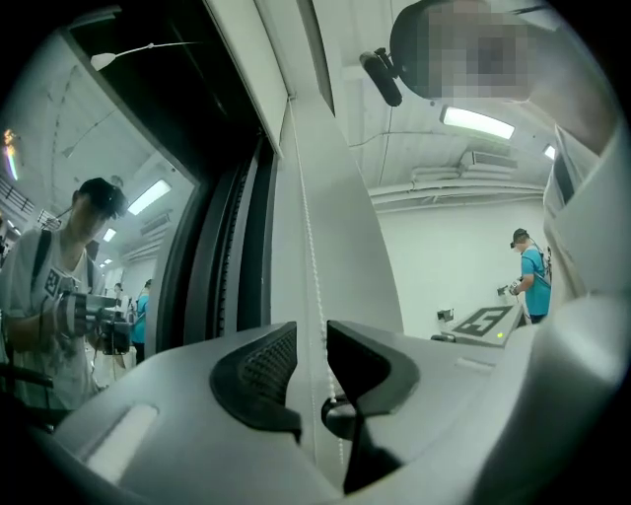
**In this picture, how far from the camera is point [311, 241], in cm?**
29.4 cm.

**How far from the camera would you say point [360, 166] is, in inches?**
67.6 in.

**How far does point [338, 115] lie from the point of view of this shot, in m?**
0.984 m.

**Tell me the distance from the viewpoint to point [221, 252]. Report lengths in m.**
0.227 m.

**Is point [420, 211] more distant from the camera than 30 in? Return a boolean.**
True

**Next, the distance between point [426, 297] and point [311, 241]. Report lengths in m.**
2.089 m.

